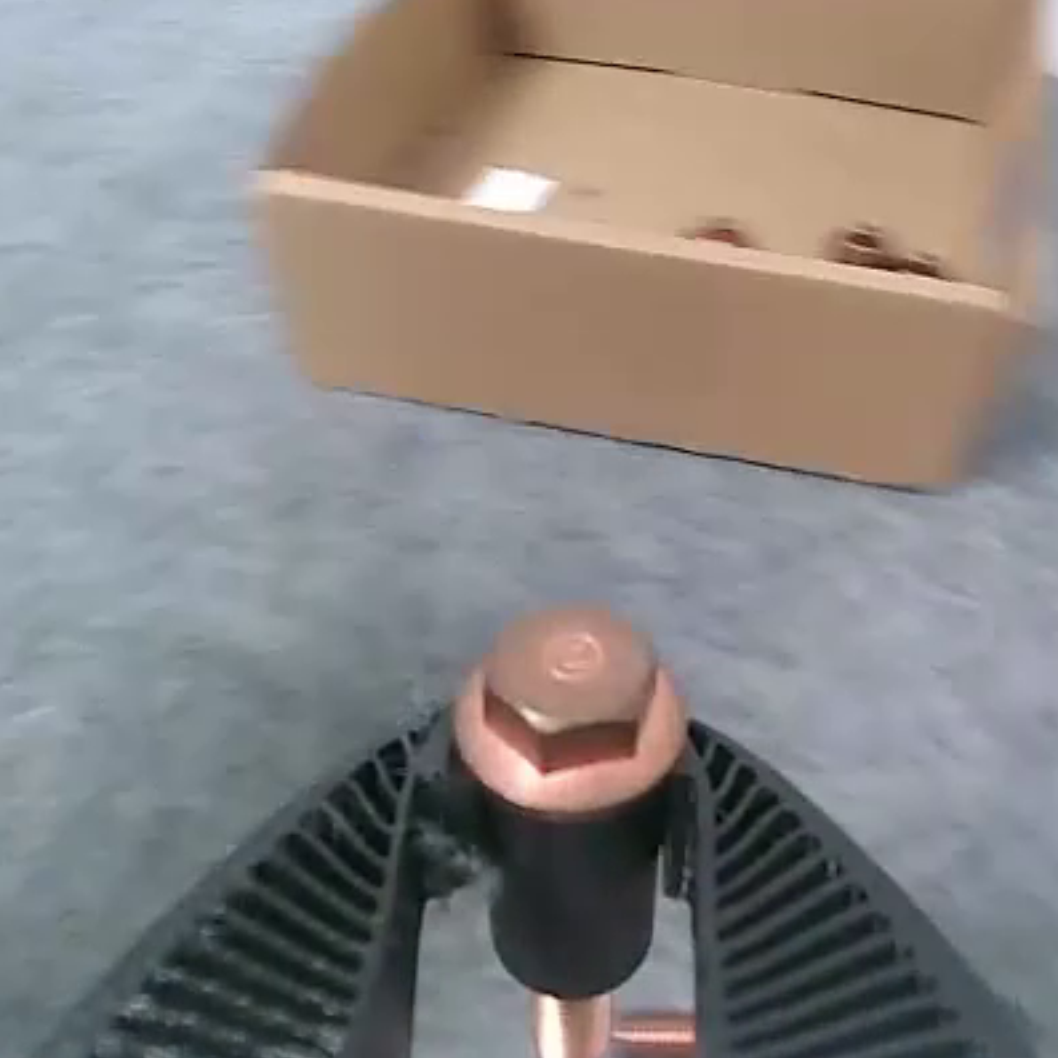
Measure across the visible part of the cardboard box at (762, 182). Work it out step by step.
Real span ≈ 19.4 cm
Opposite edges: (290, 119), (1046, 220)
Apparent span = √((1046 - 290)² + (220 - 119)²) = 763 px
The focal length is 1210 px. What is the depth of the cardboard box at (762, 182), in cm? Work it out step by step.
Distance from the camera = focal length × real span / apparent span = 1210 × 19.4 / 763 = 30.8 cm
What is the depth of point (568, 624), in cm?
12.1
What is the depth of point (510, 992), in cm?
24.0
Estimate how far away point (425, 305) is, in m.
0.310
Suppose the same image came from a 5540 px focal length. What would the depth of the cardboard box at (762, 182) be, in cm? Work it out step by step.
Distance from the camera = focal length × real span / apparent span = 5540 × 19.4 / 763 = 140.9 cm
